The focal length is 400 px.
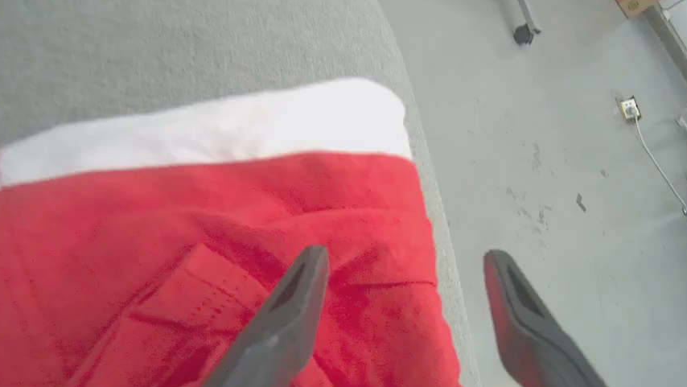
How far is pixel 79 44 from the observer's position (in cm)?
18.5

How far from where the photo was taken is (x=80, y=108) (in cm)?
17.4

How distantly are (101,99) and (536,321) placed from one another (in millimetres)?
186

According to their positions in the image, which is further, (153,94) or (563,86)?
(563,86)

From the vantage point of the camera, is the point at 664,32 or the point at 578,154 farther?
the point at 664,32

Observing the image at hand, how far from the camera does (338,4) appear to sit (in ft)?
1.054

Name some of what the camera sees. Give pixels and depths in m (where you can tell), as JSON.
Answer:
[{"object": "pale floor", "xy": [582, 174], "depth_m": 1.194}, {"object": "garment", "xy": [157, 297]}]

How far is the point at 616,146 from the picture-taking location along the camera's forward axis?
4.607ft

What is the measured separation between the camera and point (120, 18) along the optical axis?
201 mm

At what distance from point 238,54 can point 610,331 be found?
1150mm

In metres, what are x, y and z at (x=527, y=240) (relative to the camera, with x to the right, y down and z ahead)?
(0.458, 0.117, 0.941)

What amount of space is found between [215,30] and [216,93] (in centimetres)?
4.2

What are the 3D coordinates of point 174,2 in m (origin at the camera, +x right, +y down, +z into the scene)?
(-0.087, -0.099, 0.224)

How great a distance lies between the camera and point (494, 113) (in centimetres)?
106.3

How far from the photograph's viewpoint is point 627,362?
93.5cm

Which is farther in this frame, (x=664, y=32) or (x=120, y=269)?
(x=664, y=32)

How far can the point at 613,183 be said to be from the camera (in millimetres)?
1280
